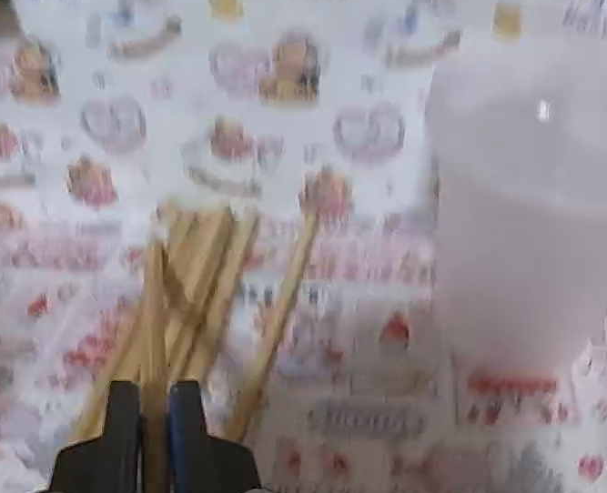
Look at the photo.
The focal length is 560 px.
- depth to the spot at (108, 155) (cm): 28.4
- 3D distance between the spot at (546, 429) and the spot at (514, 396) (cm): 2.0
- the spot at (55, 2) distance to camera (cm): 22.7
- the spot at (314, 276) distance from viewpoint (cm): 26.9
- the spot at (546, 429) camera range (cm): 19.4
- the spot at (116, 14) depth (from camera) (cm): 23.3
